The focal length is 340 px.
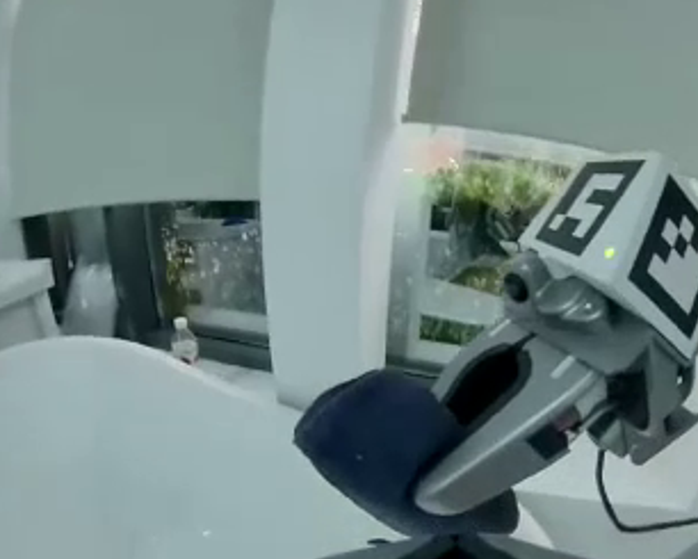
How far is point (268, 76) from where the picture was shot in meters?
0.66

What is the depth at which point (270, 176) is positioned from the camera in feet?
2.29

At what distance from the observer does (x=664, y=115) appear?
1.730 ft

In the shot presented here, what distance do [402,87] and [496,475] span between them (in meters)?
0.77

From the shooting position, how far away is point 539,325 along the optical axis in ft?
0.50

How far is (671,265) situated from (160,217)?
1.57 metres

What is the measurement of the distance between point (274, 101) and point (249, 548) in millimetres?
1021

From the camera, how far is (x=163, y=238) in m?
1.41

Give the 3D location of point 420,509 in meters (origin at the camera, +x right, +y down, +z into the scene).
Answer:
(0.027, 0.102, 0.129)

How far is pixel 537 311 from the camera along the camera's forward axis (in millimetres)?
151

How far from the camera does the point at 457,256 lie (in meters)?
0.99

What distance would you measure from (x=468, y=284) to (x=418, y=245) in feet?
0.62

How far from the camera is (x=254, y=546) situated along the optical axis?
2.485ft

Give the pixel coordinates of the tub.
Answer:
(94, 480)

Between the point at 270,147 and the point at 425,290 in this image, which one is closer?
the point at 270,147

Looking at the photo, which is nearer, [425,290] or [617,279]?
[617,279]

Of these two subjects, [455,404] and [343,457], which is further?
[455,404]

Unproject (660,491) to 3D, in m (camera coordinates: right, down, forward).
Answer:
(0.869, 0.581, 0.588)
